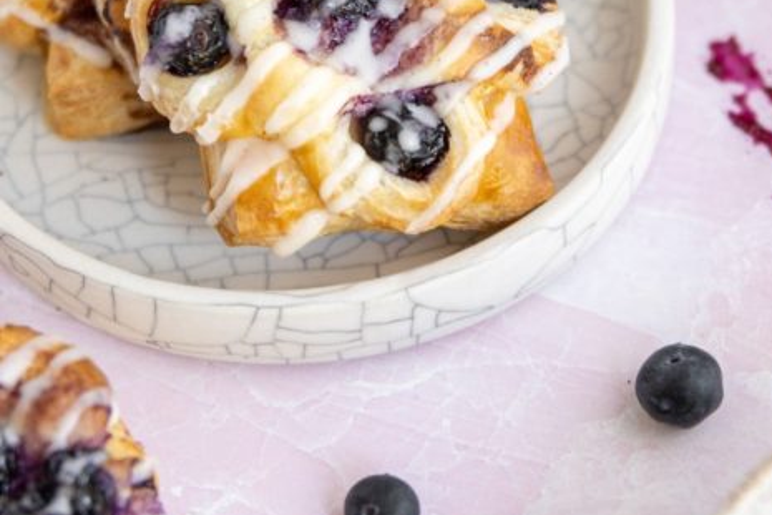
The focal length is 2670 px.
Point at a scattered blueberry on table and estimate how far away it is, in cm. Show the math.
Location: (679, 386)
Edges: (635, 386), (723, 386)
Size in pixels = 723 - 635 = 88 px
Actual size ≈ 1.6 cm
Distance from the camera = focal length × actual size / size in pixels = 2670 × 1.6 / 88 = 48.5 cm
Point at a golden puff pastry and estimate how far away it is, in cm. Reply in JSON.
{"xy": [354, 24], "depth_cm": 46.7}
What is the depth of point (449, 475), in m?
0.474
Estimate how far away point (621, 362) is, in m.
0.487
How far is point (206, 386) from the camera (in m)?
0.487
